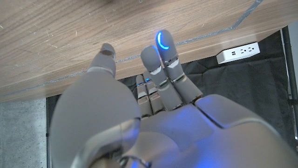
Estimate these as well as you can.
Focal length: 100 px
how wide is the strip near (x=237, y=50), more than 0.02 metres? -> Yes.
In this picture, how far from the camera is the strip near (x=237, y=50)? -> Around 0.462 metres.
